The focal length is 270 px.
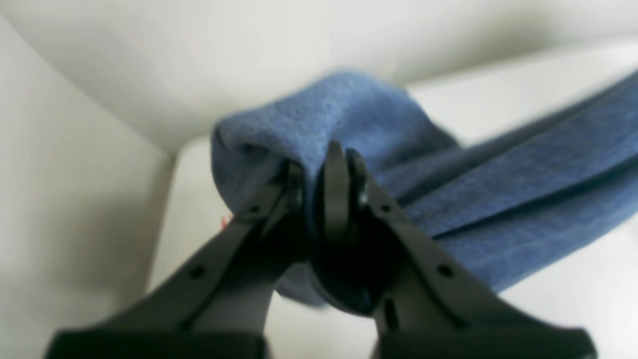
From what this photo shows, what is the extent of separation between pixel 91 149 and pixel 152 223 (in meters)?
0.212

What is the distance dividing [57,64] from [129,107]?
14.2cm

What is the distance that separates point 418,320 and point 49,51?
2.559 ft

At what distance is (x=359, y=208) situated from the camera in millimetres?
94

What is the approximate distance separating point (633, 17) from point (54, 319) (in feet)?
3.922

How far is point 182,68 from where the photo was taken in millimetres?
560

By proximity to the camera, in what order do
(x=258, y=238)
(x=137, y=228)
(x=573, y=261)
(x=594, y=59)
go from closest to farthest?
1. (x=258, y=238)
2. (x=573, y=261)
3. (x=594, y=59)
4. (x=137, y=228)

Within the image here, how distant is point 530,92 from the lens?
0.467 metres

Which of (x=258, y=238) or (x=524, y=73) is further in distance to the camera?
(x=524, y=73)

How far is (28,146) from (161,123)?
25.1cm

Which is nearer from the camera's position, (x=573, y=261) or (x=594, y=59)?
(x=573, y=261)

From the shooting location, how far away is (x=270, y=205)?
0.293 feet

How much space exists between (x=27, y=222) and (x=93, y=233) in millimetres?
108

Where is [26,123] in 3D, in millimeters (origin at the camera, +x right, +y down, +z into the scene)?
(-546, -108, 485)

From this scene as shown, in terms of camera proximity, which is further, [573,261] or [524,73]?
[524,73]

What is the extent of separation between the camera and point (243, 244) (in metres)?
0.072

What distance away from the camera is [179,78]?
0.579 m

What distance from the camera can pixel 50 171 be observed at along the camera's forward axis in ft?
1.665

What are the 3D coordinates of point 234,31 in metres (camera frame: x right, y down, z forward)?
(-0.167, -0.281, 0.503)

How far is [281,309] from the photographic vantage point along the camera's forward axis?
424 millimetres

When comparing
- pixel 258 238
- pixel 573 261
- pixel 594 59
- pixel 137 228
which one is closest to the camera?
pixel 258 238

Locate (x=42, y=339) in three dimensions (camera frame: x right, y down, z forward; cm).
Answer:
(-48.8, 27.2, 45.6)

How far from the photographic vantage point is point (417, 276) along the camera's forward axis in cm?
6.2
